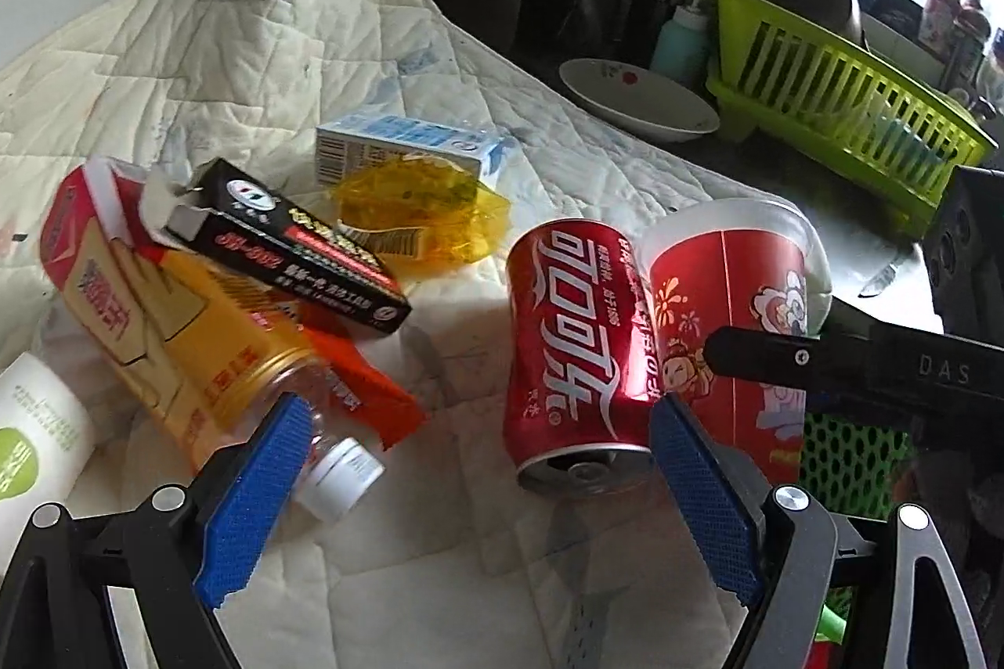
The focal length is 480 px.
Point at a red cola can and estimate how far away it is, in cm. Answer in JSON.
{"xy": [585, 383], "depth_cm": 16.4}
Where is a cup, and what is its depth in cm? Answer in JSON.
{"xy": [745, 262], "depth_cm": 17.4}
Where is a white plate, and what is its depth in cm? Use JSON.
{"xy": [637, 100], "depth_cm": 53.0}
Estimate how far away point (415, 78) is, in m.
0.406
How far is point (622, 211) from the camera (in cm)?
34.1
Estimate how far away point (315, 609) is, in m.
0.138
